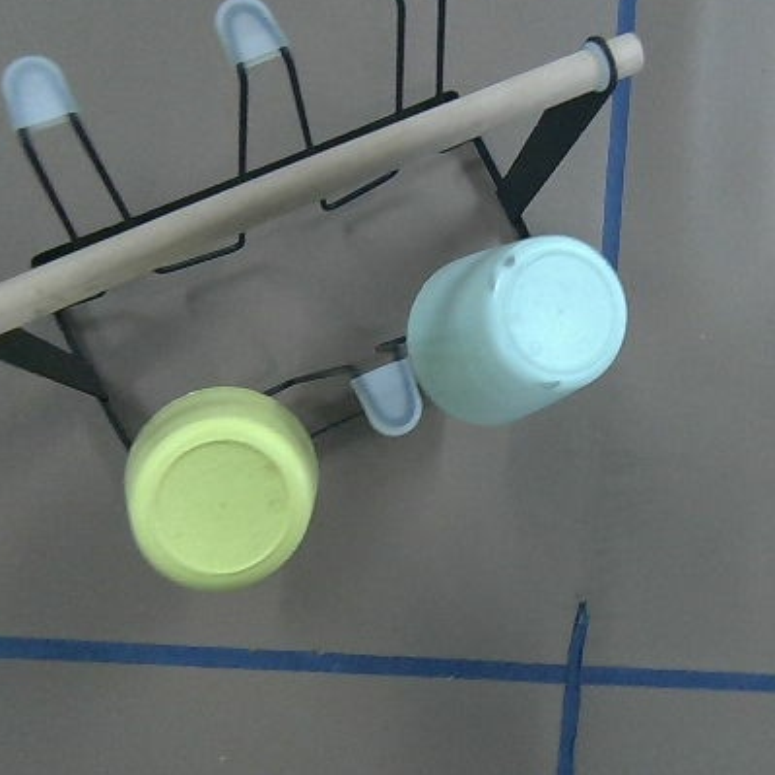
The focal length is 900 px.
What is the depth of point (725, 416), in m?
0.510
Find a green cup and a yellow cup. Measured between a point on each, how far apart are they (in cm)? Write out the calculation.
Green cup: at (517, 331), depth ≈ 33.4 cm
Yellow cup: at (222, 484), depth ≈ 29.6 cm
Offset in the image plane ≈ 11.1 cm
Depth offset = 33.4 - 29.6 = 3.8 cm
Distance = √(offset in the image plane² + depth offset²) = √(11.1² + 3.8²) = 11.7 cm
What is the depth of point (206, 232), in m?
0.288
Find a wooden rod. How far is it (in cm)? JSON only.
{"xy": [274, 191], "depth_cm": 29.2}
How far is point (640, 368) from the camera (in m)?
0.502
